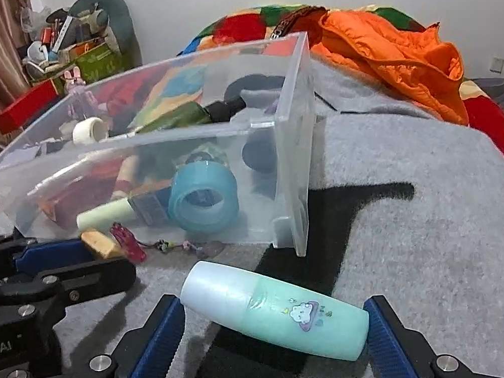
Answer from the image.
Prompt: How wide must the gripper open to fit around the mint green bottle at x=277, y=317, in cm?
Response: About 2.3 centimeters.

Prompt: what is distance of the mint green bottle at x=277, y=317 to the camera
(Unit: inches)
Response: Roughly 4.2 inches.

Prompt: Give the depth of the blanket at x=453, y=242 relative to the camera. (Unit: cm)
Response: It's roughly 14.2 centimeters from the lens.

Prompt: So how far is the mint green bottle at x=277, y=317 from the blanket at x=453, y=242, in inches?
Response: 4.0 inches or so.

